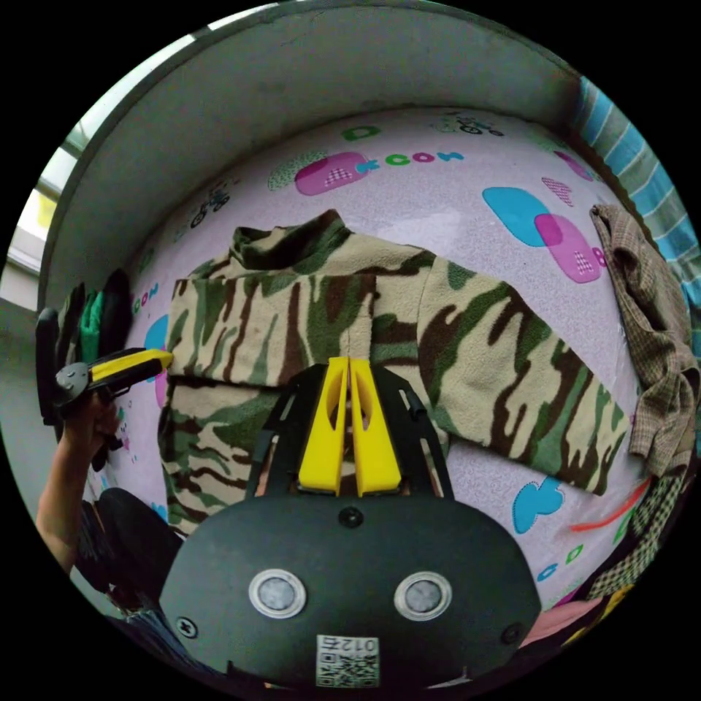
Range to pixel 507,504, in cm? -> about 14.1 centimetres
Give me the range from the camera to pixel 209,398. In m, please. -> about 0.224 metres
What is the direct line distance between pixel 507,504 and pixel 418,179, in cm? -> about 42.4 centimetres
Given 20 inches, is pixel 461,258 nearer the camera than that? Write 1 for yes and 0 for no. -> 1
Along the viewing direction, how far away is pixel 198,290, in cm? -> about 24.5 centimetres
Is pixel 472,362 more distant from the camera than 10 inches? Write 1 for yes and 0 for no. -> 0
